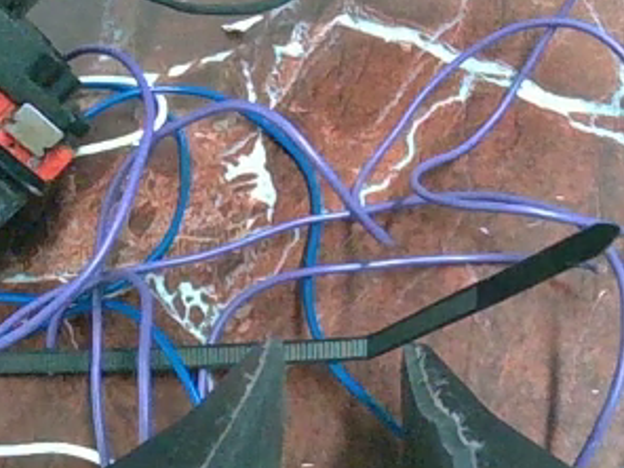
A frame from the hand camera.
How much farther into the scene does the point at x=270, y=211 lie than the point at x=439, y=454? 4.0 inches
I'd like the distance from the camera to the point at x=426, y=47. 8.4 inches
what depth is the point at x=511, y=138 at 7.6 inches
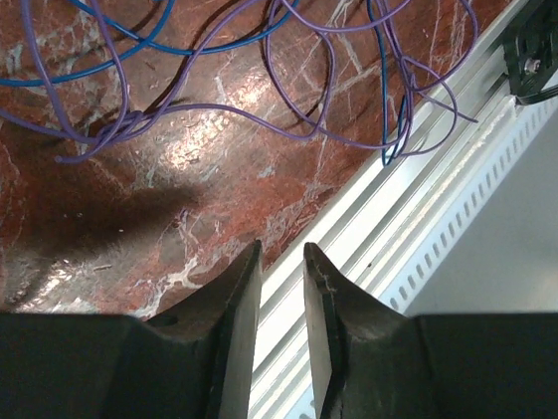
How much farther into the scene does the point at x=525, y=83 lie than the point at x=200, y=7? 5.6 inches
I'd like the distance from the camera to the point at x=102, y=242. 6.1 inches
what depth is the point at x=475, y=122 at 11.2 inches
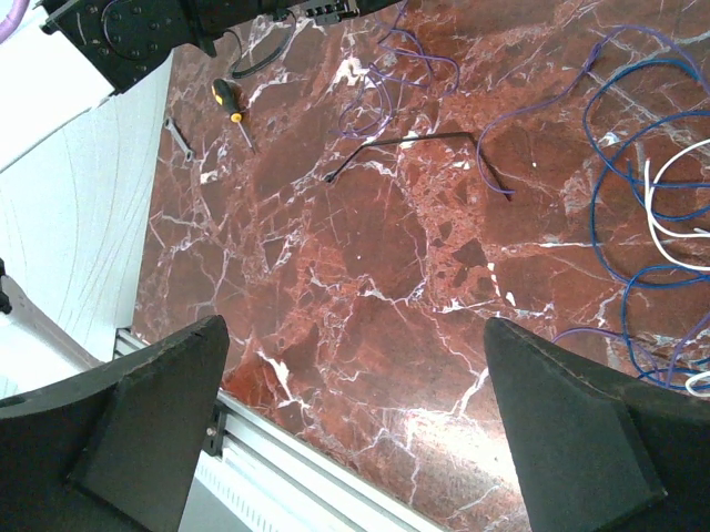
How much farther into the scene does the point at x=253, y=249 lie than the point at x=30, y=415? 19.7 inches
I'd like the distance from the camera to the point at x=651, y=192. 10.7 inches
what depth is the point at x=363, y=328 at 16.7 inches
